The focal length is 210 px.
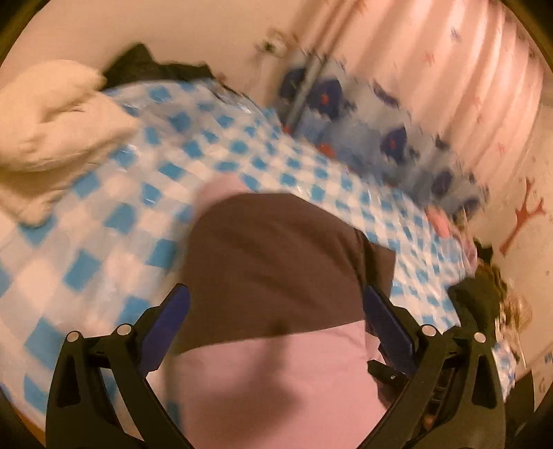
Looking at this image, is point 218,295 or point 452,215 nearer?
point 218,295

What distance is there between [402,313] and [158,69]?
73.6 centimetres

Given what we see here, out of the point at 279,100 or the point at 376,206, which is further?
the point at 279,100

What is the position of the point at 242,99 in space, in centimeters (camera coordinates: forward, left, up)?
(77.3, 13.5, 52.9)

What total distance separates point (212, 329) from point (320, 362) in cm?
8.7

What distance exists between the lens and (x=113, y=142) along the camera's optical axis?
0.906 ft

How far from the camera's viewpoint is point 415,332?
6.2 cm

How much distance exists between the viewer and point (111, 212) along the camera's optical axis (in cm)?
26.3

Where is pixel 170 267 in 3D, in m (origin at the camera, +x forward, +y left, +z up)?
(0.287, 0.155, -0.062)

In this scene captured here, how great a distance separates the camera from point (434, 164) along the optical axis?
913 mm

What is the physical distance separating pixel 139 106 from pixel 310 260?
1.729 feet

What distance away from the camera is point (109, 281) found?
20.3cm

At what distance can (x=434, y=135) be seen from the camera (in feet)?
2.793

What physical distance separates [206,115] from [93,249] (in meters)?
0.566

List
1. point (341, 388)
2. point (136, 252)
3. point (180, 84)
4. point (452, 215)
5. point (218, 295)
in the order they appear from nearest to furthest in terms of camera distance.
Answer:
1. point (341, 388)
2. point (218, 295)
3. point (136, 252)
4. point (180, 84)
5. point (452, 215)

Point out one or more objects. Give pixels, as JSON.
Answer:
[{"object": "pink curtain", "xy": [449, 69]}]

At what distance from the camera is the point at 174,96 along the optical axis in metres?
0.457

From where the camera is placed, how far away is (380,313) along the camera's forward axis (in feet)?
0.280
